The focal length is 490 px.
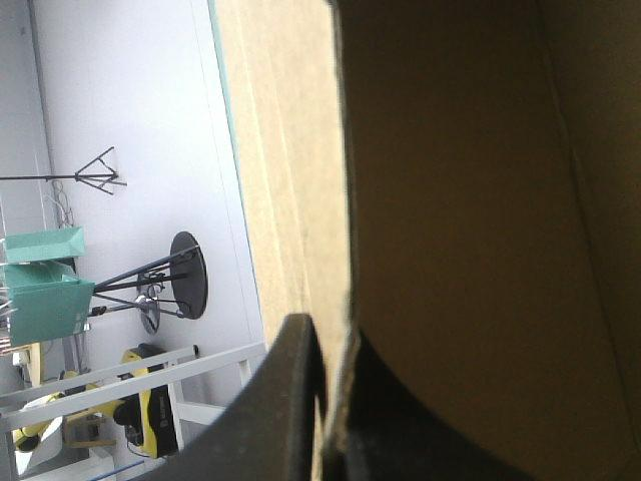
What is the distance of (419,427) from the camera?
2.75 inches

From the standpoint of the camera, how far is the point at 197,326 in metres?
2.348

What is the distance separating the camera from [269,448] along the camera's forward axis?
0.065 meters

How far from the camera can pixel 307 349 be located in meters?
0.096

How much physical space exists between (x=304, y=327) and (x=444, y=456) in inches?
1.85

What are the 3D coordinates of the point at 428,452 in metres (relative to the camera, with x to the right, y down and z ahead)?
(0.014, 0.030, 0.063)

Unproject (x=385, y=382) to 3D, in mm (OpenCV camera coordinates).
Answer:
(12, 28, 83)

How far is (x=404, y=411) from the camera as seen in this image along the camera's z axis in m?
0.075

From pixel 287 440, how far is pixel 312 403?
0.074 feet

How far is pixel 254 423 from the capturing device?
0.072m

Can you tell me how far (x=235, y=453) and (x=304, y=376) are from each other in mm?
24

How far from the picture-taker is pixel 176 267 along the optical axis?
8.028 ft

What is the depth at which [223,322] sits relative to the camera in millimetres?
2161

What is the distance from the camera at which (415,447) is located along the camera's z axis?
64 millimetres

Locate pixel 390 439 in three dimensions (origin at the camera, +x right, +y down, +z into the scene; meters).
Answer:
(0.010, 0.030, 0.067)
